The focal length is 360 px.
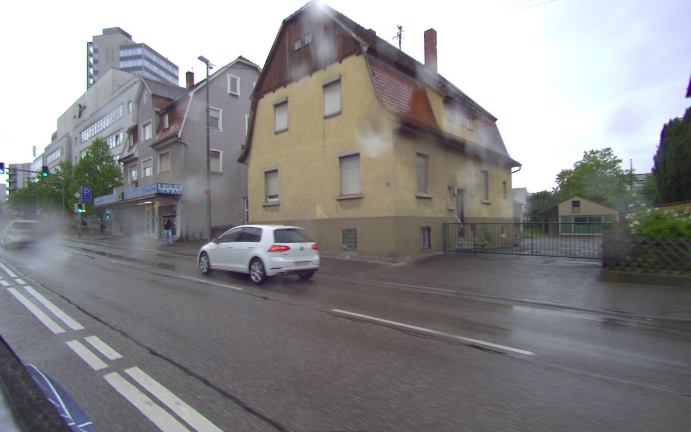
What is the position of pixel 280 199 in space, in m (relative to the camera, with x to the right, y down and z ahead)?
(-2.69, -0.68, 16.21)

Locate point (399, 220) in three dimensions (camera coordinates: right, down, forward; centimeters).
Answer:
(201, 17, 1214)

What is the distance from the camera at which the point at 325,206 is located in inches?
560

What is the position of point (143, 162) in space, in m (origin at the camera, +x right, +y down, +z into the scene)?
(-15.56, -3.99, 28.47)

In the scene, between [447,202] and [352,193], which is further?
[447,202]

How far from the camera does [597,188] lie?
210 ft

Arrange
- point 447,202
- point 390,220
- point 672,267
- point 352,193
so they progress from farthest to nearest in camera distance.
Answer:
point 447,202, point 352,193, point 390,220, point 672,267

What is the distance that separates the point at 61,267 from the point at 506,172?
2099 cm

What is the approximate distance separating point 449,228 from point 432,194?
176cm

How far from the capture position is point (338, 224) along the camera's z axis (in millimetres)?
13616

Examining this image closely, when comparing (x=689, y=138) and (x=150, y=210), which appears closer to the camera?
(x=689, y=138)

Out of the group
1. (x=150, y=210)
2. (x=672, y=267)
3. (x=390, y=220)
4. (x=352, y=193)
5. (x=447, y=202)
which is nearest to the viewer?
(x=672, y=267)

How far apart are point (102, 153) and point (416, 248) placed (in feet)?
163

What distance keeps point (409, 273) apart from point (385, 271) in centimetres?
86

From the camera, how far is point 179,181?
23.7m

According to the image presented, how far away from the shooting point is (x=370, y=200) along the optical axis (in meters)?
12.6

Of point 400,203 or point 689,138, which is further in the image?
point 689,138

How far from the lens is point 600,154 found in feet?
208

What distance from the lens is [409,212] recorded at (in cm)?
1271

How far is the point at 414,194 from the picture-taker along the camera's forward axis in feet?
42.7

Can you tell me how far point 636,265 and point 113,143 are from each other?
2495 inches

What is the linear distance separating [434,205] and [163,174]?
20507 millimetres

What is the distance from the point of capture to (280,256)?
26.7 ft
